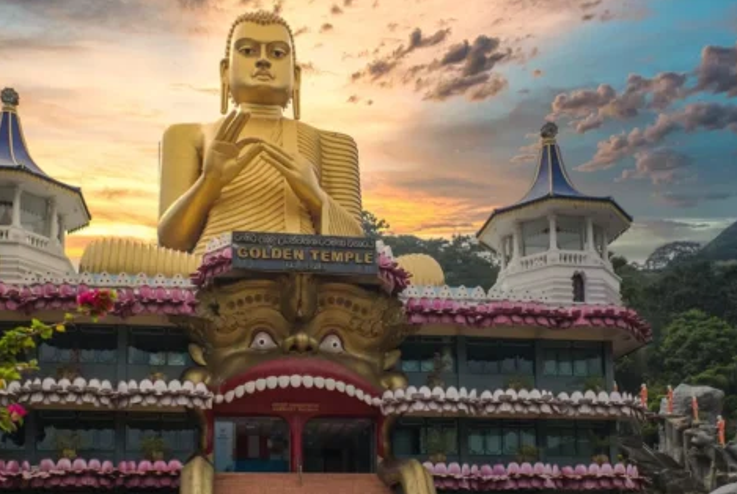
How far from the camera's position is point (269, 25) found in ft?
116

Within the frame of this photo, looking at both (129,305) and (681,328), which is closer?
(129,305)

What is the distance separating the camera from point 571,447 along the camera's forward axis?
30.5 m

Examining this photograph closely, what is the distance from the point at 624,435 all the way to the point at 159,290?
62.9 ft

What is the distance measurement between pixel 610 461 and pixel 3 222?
67.1ft

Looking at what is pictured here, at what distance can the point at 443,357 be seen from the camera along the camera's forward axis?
30682mm

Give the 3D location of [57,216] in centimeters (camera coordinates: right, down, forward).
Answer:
(-1047, -103, 3668)

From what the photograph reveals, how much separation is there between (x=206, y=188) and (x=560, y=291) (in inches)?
488

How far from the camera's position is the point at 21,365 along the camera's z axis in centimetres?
958

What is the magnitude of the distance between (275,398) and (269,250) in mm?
4318

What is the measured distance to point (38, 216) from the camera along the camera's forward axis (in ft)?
118

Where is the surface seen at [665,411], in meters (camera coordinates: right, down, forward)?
(11.50, 6.36, 42.55)

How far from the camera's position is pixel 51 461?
25.8 meters

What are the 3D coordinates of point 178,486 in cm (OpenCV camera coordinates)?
(-469, 591, 2675)

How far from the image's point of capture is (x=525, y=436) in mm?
30405

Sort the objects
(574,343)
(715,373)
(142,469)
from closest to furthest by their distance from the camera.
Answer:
1. (142,469)
2. (574,343)
3. (715,373)

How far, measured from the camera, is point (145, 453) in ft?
90.2

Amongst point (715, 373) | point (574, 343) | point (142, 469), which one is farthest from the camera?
point (715, 373)

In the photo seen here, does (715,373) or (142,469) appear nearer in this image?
(142,469)

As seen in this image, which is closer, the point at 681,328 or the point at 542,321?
the point at 542,321

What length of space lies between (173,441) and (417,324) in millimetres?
7158

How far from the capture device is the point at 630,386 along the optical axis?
5940cm

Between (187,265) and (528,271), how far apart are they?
12.6 meters
